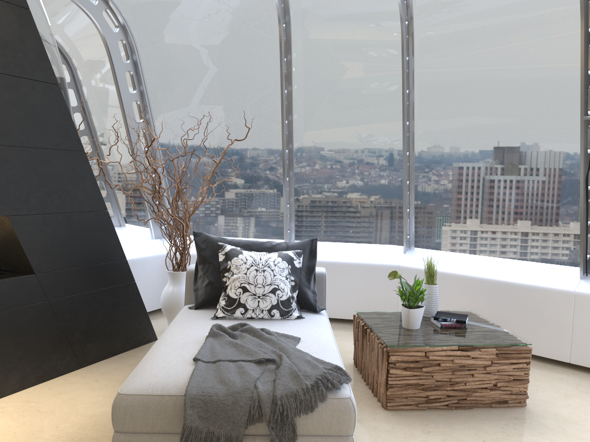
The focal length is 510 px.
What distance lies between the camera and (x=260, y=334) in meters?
3.02

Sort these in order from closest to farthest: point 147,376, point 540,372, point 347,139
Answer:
point 147,376 < point 540,372 < point 347,139

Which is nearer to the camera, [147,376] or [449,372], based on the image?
[147,376]

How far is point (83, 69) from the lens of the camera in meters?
4.72

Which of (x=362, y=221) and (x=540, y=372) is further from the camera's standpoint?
(x=362, y=221)

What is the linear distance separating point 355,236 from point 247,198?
1.25m

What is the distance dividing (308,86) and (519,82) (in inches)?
75.5

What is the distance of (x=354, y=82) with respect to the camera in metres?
4.96

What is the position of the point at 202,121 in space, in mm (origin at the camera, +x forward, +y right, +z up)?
(5344, -967, 1046)

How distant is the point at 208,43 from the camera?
198 inches

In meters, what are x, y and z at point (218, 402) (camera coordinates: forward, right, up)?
(2.33, -0.35, -0.83)

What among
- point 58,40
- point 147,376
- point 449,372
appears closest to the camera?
point 147,376

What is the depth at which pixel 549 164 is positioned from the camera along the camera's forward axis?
169 inches

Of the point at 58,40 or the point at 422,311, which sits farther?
the point at 58,40

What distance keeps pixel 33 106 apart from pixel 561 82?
389cm

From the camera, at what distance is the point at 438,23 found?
4.49m

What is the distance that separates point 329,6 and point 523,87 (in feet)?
6.02

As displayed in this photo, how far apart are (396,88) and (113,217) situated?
3.07 meters

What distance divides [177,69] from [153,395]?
3683 millimetres

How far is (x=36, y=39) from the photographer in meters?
3.30

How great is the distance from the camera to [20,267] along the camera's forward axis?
11.3 ft

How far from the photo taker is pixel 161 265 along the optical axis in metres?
5.30

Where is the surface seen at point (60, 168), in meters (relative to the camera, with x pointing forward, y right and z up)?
(3.51, -1.61, 0.36)
